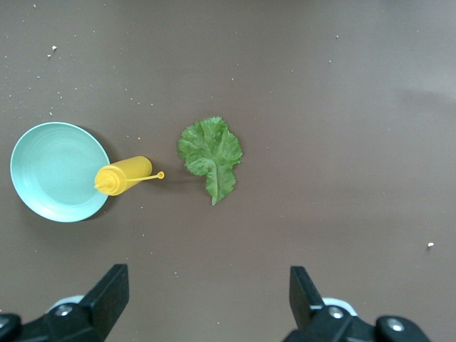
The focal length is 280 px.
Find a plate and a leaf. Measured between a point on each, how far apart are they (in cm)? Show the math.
Plate: at (58, 159), depth: about 54.9 cm
Leaf: at (209, 149), depth: about 53.7 cm
Offset across the image: about 30.6 cm
Depth offset = 54.9 - 53.7 = 1.2 cm
Total distance = sqrt(offset across the image^2 + depth offset^2) = sqrt(30.6^2 + 1.2^2) = 30.6 cm
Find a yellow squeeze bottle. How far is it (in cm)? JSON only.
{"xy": [116, 177], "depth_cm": 40.5}
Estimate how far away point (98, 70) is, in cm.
52.2
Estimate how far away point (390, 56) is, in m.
0.514
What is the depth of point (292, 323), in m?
0.610
